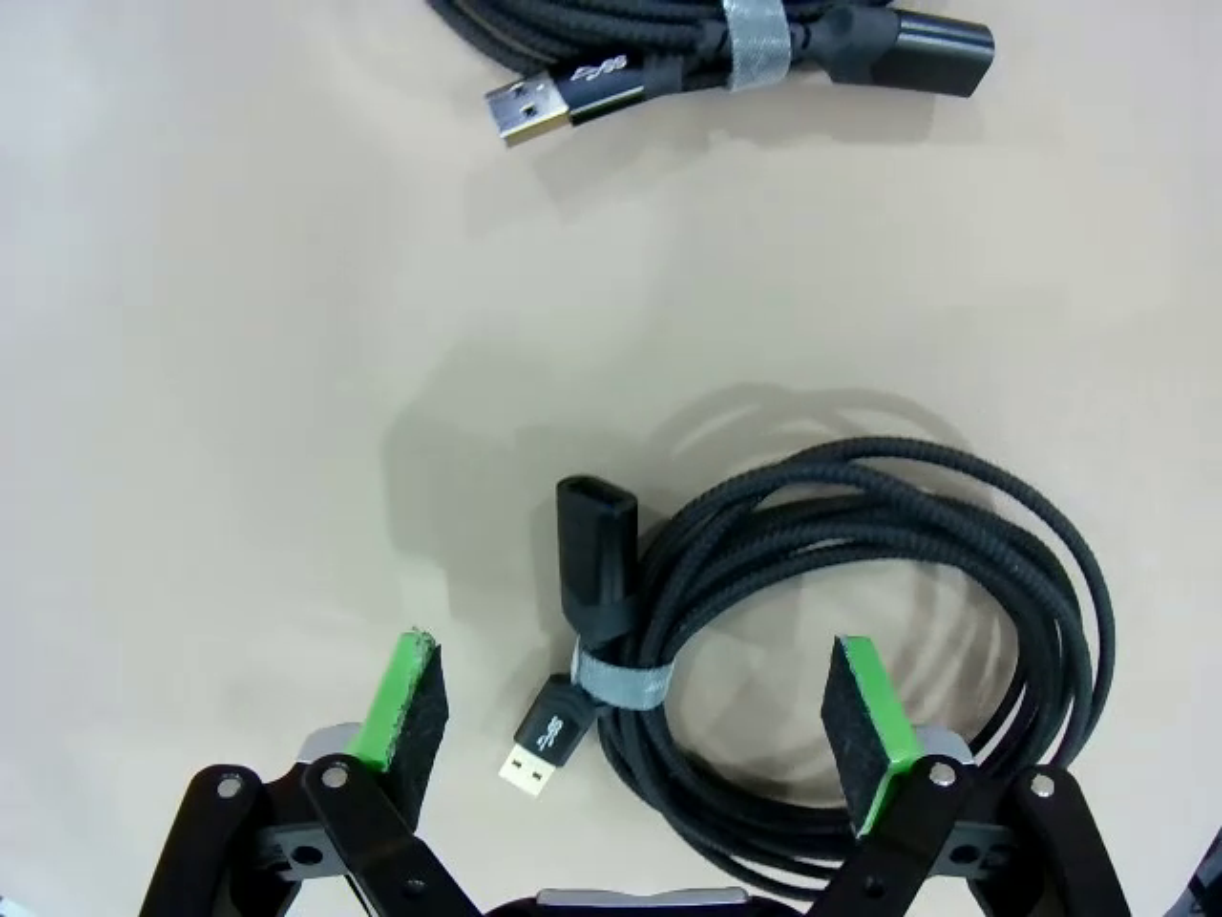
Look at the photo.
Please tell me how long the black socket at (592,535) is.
Somewhere around 4 cm.
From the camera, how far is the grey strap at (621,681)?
Somewhere near 15 cm.
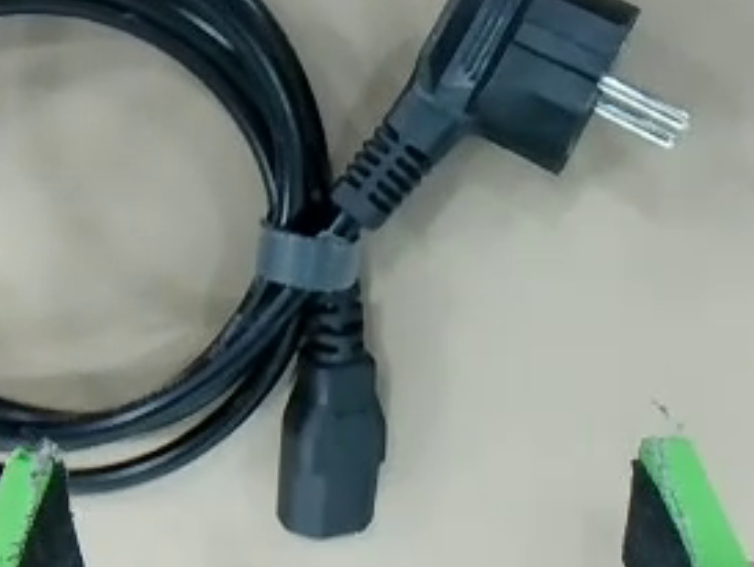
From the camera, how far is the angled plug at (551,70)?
Somewhere near 18 cm.
